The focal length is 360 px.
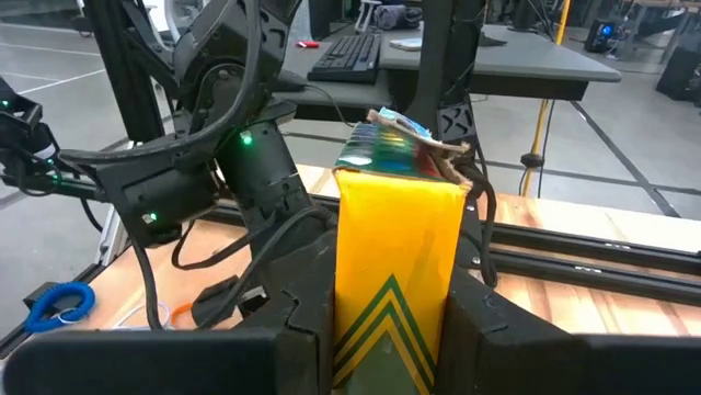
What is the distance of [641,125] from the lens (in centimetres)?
313.4

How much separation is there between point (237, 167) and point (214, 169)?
0.067 ft

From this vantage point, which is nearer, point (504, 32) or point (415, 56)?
point (415, 56)

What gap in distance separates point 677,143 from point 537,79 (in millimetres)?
3157

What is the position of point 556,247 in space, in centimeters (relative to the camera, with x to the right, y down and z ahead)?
(25.9, 5.8, 43.6)

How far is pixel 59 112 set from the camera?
2.799 metres

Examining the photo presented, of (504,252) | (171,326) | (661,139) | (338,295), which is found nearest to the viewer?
(338,295)

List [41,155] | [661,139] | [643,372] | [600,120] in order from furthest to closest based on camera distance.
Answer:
[600,120] → [661,139] → [41,155] → [643,372]

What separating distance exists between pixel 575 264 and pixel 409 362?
42.0 cm

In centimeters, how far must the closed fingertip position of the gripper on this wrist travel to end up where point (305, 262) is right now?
12.7

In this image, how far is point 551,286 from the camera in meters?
0.400

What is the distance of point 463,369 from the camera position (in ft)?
0.221

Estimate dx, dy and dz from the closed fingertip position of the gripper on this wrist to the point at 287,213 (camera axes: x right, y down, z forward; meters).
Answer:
(-0.055, -0.009, 0.154)

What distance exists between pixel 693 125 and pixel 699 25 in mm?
1174

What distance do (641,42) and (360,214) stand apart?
6.430 m

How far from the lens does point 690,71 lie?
11.531 ft

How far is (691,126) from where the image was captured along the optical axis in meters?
3.134

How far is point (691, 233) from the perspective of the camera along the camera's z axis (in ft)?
1.562

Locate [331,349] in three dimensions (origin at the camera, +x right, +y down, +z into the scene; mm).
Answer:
(-3, 31, 75)

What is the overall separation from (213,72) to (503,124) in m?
3.123

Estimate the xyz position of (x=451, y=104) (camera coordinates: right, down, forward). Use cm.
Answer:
(10.0, -9.2, 34.1)

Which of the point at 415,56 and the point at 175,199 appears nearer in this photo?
the point at 175,199

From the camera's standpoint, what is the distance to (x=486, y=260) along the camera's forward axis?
40.5 centimetres

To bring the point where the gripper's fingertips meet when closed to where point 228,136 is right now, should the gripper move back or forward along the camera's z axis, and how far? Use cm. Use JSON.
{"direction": "forward", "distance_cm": 13.5}

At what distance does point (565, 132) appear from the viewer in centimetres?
300.3

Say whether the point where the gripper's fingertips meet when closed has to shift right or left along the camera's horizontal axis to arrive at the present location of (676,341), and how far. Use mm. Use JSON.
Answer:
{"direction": "right", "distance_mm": 22}
